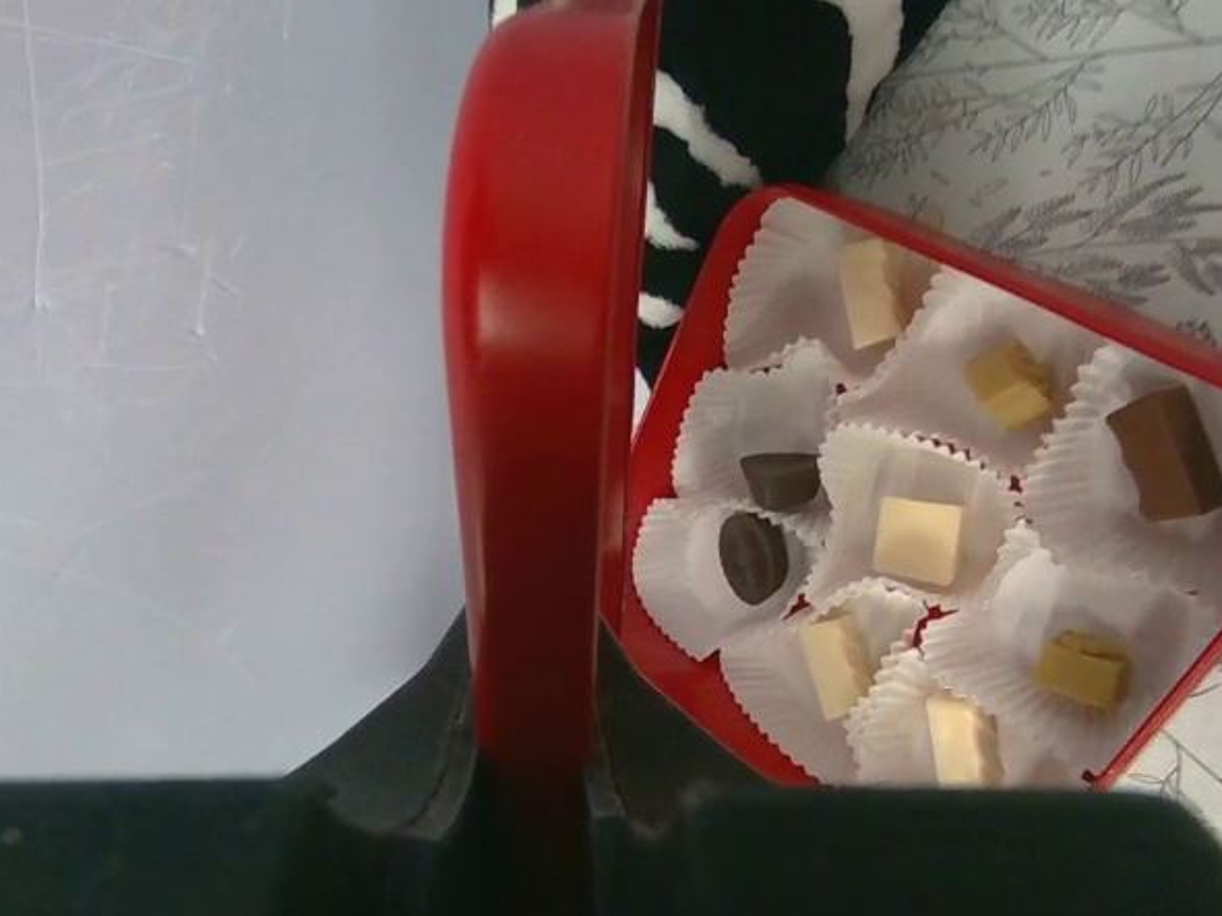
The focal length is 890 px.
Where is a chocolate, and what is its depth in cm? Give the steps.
Position in the image: (751, 538)
Edge pixels: (753, 515), (753, 604)
Apparent size = 604 - 515 = 89 px
Actual size ≈ 3.6 cm
Depth = focal length * actual size / apparent size = 890 * 3.6 / 89 = 36.0 cm
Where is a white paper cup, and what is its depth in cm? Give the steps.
Position in the image: (1049, 598)
Edge pixels: (1004, 724), (1110, 573)
Apparent size = sqrt((1110 - 1004)^2 + (724 - 573)^2) = 184 px
Actual size ≈ 5.8 cm
Depth = focal length * actual size / apparent size = 890 * 5.8 / 184 = 28.1 cm
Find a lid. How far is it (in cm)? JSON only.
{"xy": [544, 205], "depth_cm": 6.2}
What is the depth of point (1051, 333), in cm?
26.4
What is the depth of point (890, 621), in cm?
30.7
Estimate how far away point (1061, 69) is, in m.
0.27
